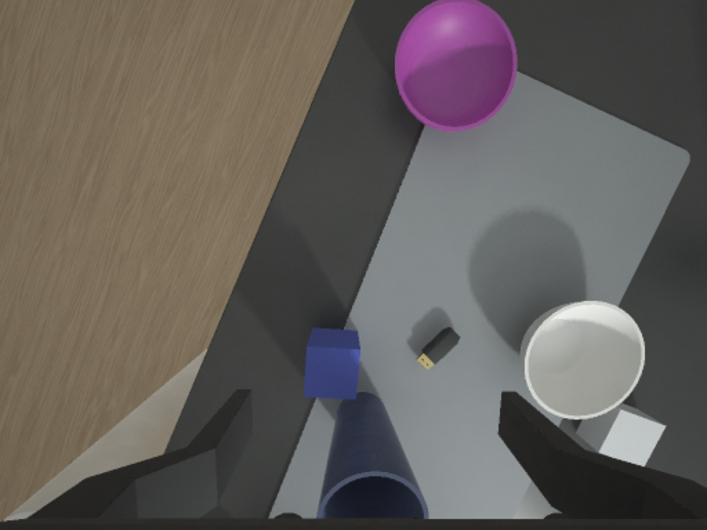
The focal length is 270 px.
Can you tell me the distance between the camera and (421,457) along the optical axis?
0.261m

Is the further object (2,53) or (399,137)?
(2,53)

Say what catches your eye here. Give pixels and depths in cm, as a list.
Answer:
- bowl (582,359): 25.0 cm
- plug (438,348): 23.8 cm
- cup (367,456): 16.7 cm
- block (332,363): 20.4 cm

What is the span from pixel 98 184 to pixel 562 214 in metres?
1.121

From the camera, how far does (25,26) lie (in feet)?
2.467

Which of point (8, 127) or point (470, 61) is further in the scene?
point (8, 127)

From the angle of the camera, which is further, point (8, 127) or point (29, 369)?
point (29, 369)

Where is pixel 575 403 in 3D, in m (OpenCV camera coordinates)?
(0.192, 0.121, 0.234)

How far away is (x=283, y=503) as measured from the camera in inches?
10.25

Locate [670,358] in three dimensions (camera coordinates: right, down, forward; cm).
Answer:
(30.7, 9.0, 26.1)

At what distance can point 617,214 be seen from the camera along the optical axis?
0.241m

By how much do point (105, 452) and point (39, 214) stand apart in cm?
91.6

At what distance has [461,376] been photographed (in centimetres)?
25.3

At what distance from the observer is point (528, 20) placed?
0.222 m

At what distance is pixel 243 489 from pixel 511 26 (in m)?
0.475

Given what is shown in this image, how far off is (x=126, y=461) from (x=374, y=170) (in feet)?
1.330

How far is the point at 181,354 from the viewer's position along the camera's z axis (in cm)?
87.5

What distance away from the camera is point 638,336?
0.218m
